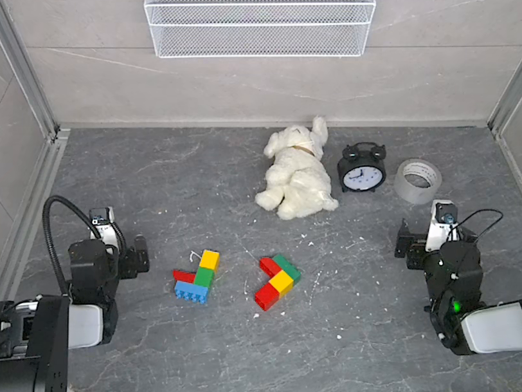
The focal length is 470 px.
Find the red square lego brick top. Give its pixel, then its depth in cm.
(267, 295), 91.3 cm
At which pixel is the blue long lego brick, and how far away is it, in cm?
(186, 290), 91.5 cm
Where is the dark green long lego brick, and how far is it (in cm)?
(285, 266), 94.7 cm
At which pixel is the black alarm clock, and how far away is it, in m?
(361, 167), 1.037 m
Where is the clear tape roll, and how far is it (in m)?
(417, 181), 1.113 m
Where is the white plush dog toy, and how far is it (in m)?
(297, 186), 0.988 m
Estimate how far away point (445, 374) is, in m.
0.840
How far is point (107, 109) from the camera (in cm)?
123.9
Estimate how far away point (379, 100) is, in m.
1.211
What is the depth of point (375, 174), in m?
1.056
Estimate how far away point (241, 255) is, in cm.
99.1
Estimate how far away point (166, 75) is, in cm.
115.8
